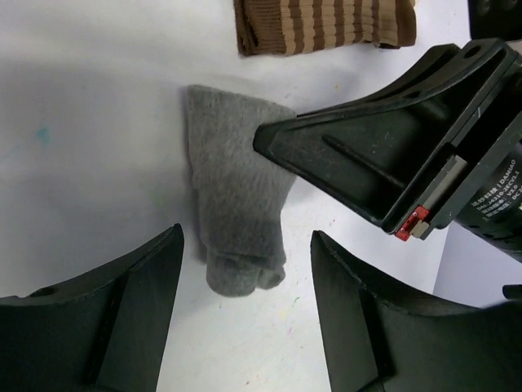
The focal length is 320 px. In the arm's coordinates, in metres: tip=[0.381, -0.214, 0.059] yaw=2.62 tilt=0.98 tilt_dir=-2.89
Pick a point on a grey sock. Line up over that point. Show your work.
Grey sock: at (241, 188)
Where the gripper would land: (203, 219)
Error right in the picture: about 0.017 m
Error up in the picture: about 0.017 m
Picture right, in the arm's axes = (cos(yaw), sin(yaw)) = (cos(2.62), sin(2.62)) = (-0.867, 0.498)
Picture up, in the arm's axes = (-sin(yaw), cos(yaw)) = (-0.498, -0.867)
Move = error right * picture right + error up * picture up = 0.017 * (-0.867, 0.498) + 0.017 * (-0.498, -0.867) = (-0.023, -0.006) m
New position = tip + move = (0.381, -0.214) + (-0.023, -0.006) = (0.358, -0.220) m
Length of the move = sqrt((-0.023)^2 + (-0.006)^2) = 0.024 m
Lined up already (within 0.02 m)? 0.024 >= 0.02, so no
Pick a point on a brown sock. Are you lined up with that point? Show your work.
Brown sock: at (287, 28)
Where the gripper would land: (203, 219)
Error right in the picture: about 0.063 m
Error up in the picture: about 0.104 m
Picture right, in the arm's axes = (cos(yaw), sin(yaw)) = (cos(2.62), sin(2.62)) = (-0.867, 0.498)
Picture up, in the arm's axes = (-sin(yaw), cos(yaw)) = (-0.498, -0.867)
Move = error right * picture right + error up * picture up = 0.063 * (-0.867, 0.498) + 0.104 * (-0.498, -0.867) = (-0.106, -0.059) m
New position = tip + move = (0.381, -0.214) + (-0.106, -0.059) = (0.275, -0.273) m
Length of the move = sqrt((-0.106)^2 + (-0.059)^2) = 0.121 m
Lined up (within 0.02 m)? 0.121 >= 0.02, so no
